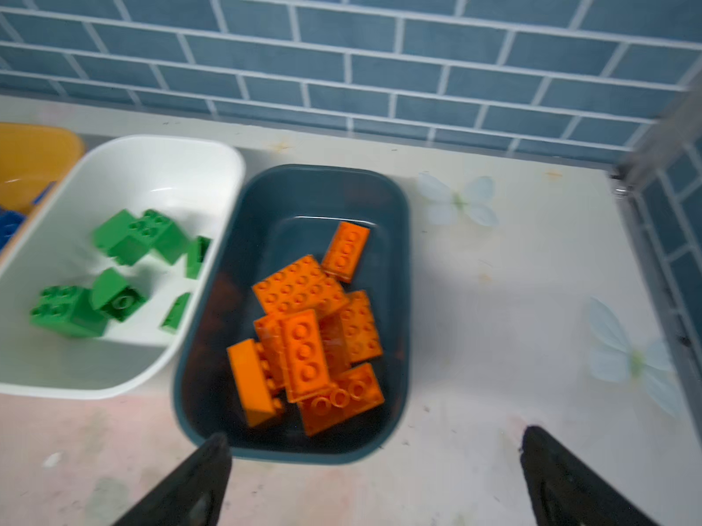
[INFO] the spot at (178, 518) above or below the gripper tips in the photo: Below.
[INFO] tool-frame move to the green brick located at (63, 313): 25.9 centimetres to the left, then 5.3 centimetres down, then 15.0 centimetres forward.
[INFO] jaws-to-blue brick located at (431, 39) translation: 7.4 centimetres to the right, then 16.1 centimetres up, then 36.5 centimetres forward.
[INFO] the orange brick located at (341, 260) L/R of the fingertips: Left.
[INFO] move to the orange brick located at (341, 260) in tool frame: 3.0 centimetres to the left, then 4.4 centimetres down, then 22.8 centimetres forward.
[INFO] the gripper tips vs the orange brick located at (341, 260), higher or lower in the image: Lower.
